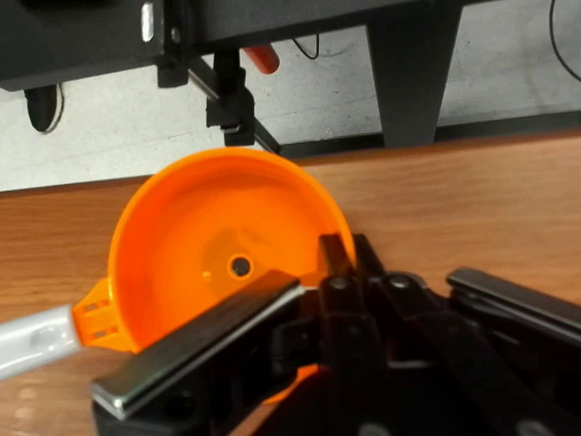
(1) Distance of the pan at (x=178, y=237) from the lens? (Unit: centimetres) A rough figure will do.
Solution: The depth is 20 cm.
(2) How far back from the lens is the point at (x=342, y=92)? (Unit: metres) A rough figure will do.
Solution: Close to 0.99 m.
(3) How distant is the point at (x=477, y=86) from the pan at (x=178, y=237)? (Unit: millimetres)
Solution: 907 mm or so.
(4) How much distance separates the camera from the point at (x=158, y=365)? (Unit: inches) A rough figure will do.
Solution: 4 in from the camera.
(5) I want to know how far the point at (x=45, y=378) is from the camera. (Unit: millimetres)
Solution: It's about 231 mm away.
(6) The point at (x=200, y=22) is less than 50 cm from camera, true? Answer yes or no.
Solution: Yes
